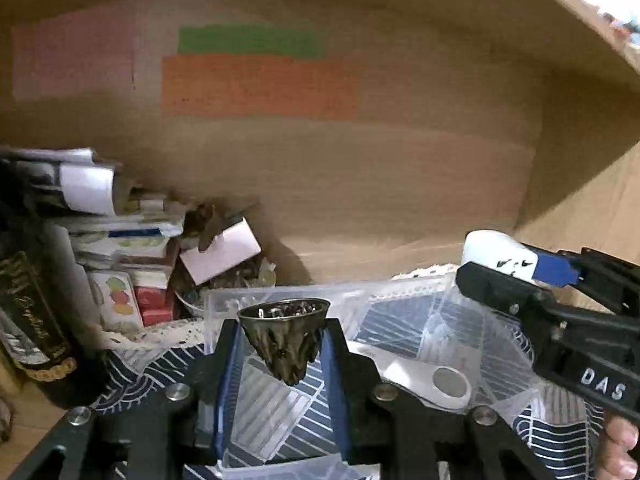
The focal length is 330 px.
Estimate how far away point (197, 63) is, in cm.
27.8
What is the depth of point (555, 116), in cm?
34.0
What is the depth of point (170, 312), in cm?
29.6
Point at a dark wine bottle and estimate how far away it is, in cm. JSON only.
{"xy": [7, 286], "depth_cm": 15.5}
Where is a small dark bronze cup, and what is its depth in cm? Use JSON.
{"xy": [284, 337], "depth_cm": 12.0}
